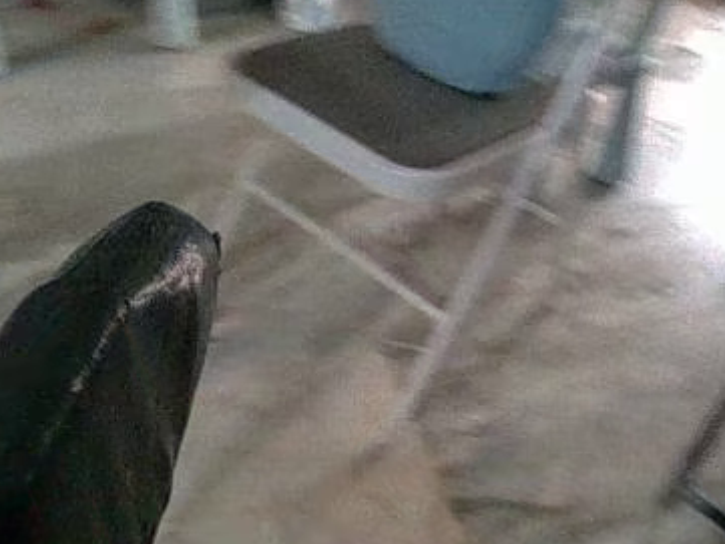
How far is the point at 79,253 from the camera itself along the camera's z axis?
3.53 inches

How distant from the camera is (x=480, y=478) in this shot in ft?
3.381

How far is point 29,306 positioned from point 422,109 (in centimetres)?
90.1

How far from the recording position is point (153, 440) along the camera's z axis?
8.2 cm

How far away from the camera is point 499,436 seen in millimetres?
1085

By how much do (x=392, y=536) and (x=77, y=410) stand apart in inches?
37.20

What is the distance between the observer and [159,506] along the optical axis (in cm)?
8.8

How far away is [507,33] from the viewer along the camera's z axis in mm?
929

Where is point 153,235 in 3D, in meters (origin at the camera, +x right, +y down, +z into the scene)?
(-0.023, -0.004, 0.091)

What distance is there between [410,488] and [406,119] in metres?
0.448

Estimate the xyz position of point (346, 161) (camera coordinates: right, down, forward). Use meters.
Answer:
(-0.017, -0.122, 0.894)

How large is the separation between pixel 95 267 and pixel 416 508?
0.955 m

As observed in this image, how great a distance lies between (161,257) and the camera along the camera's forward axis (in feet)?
0.288

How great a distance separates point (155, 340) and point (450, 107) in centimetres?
91.7

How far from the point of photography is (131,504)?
77 mm

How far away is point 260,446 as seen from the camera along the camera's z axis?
3.387 ft

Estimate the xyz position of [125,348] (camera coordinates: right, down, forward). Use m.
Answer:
(-0.021, 0.007, 0.075)

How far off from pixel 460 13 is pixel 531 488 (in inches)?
23.45
